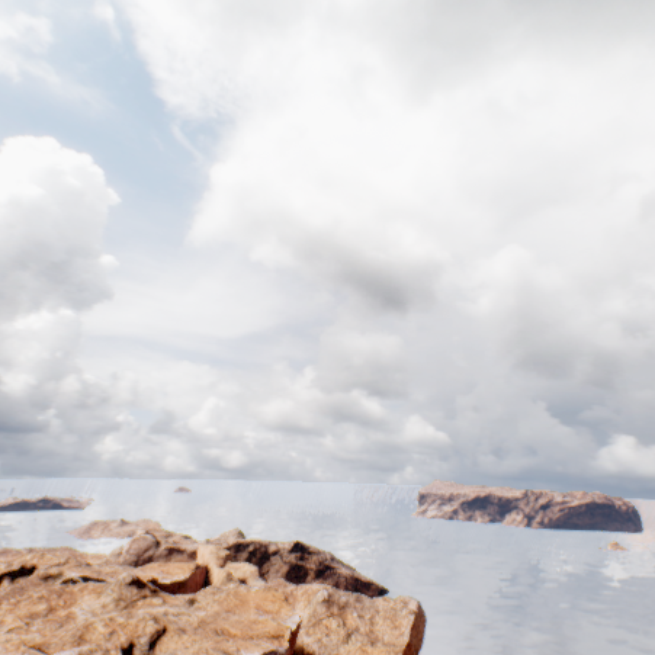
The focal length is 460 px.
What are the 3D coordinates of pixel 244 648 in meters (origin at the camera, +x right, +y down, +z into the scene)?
(-6.60, 26.10, 41.17)

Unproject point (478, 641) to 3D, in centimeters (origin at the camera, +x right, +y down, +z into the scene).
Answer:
(2450, 4986, 7891)

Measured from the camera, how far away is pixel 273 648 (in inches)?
1702

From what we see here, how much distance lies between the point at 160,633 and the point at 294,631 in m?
13.0

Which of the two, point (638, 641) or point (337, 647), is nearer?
point (337, 647)

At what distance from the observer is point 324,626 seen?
6713 cm

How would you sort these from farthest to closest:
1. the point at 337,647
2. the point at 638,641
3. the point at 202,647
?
the point at 638,641
the point at 337,647
the point at 202,647

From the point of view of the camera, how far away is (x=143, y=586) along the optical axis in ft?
203

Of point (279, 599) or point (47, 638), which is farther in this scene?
point (279, 599)

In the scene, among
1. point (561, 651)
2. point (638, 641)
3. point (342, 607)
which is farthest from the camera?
point (638, 641)

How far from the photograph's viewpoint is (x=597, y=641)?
80.2m

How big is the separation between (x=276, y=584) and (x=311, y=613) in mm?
8874

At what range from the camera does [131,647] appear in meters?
42.7

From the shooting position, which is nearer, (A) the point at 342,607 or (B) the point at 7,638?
(B) the point at 7,638

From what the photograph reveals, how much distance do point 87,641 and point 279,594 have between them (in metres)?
21.2

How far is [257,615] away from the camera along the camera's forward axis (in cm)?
5275

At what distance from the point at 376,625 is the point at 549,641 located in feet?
111

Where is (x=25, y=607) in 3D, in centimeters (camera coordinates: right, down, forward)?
(-3201, 2963, 5404)

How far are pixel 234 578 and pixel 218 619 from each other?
34.3 meters

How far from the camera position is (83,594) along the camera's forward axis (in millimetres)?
59928

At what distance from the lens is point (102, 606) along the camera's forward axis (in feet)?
187

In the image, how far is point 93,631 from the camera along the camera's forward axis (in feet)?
143

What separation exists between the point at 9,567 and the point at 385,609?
54.2m
